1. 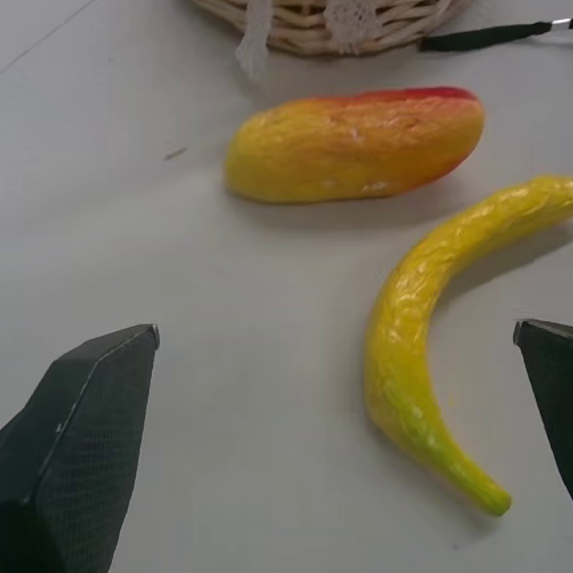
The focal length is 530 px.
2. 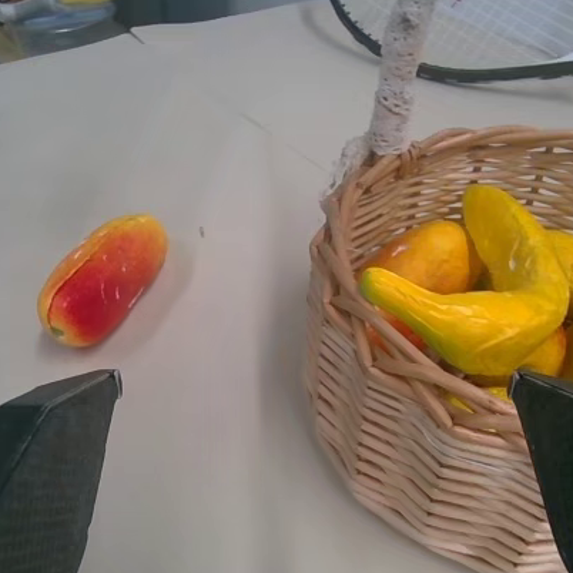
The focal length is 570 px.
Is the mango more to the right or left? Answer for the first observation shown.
right
